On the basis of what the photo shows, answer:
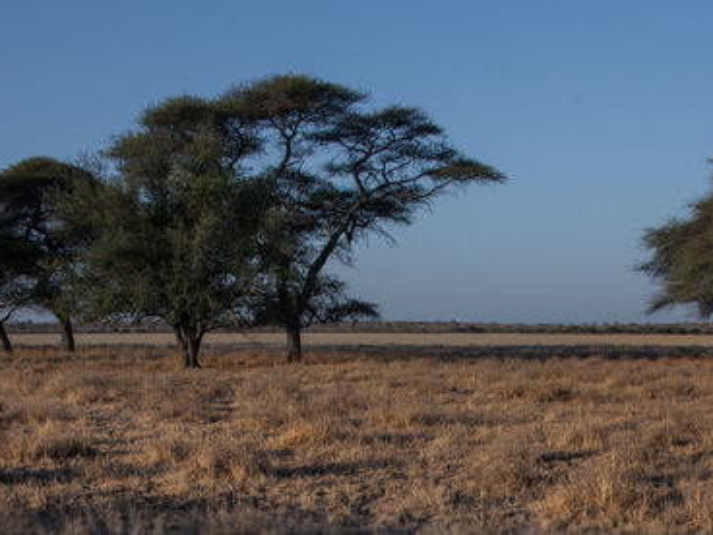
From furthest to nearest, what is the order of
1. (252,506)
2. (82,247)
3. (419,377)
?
(82,247), (419,377), (252,506)

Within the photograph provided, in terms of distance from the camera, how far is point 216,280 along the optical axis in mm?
26559

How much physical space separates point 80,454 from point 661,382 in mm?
12958

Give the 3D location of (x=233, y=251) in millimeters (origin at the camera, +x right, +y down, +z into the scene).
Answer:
(-3044, -409, 26137)

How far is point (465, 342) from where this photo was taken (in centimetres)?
5903

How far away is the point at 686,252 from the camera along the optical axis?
1122 inches

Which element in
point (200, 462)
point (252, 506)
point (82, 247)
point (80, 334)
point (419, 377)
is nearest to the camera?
point (252, 506)

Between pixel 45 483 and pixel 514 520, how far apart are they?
428 centimetres

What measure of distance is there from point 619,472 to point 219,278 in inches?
731

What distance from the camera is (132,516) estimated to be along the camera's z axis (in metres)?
7.43

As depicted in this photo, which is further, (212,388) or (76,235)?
(76,235)

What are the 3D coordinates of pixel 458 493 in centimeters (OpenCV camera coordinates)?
(87, 193, 885)

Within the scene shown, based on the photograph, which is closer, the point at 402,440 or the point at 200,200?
the point at 402,440

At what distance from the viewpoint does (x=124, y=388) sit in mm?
19719

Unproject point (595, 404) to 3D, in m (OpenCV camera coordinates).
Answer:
(3.94, 2.25, 16.96)

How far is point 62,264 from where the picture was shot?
2752 cm

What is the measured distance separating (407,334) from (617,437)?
222 feet

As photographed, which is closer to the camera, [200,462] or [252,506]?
[252,506]

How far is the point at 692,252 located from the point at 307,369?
11041mm

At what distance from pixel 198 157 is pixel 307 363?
654 cm

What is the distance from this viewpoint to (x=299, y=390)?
1914cm

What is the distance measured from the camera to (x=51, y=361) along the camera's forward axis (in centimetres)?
3044

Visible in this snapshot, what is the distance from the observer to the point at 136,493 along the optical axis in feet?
29.4
